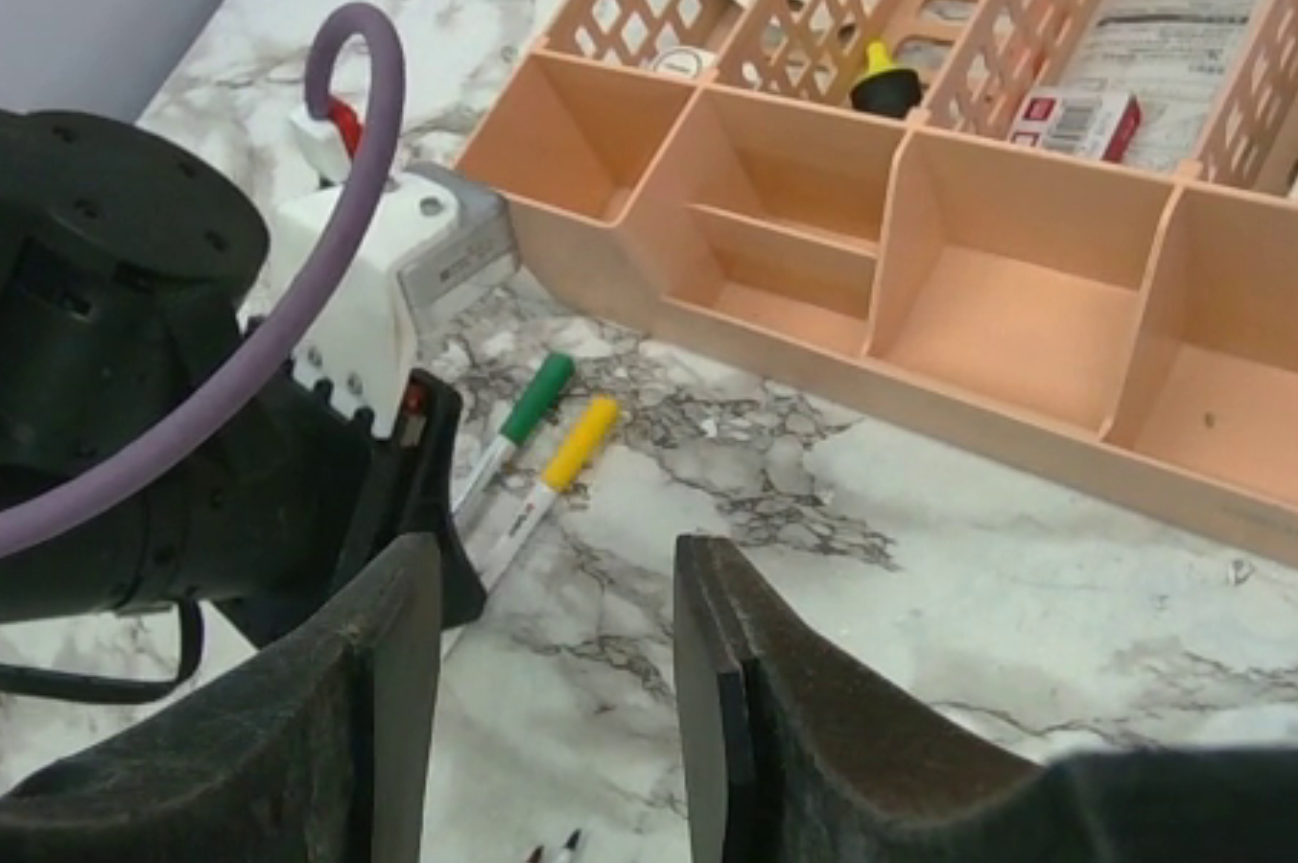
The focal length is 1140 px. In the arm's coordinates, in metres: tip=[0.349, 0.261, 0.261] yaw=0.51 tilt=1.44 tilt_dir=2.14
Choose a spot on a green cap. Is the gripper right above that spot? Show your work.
Green cap: pixel (556, 369)
Going straight down, the gripper lands at: (903, 860)
Gap right in the image: about -0.109 m
Gap up in the image: about 0.197 m
Image right, in the arm's axes = (cos(yaw), sin(yaw)) = (cos(0.51), sin(0.51)) = (0.873, 0.488)
Image up, in the arm's axes = (-sin(yaw), cos(yaw)) = (-0.488, 0.873)
Move = gap right * image right + gap up * image up = -0.109 * (0.873, 0.488) + 0.197 * (-0.488, 0.873) = (-0.191, 0.119) m
Goal = tip + move = (0.349, 0.261) + (-0.191, 0.119) = (0.158, 0.380) m
Distance to move = sqrt((-0.191)^2 + 0.119^2) = 0.225 m
Lined up (within 0.02 m)? 0.225 >= 0.02, so no
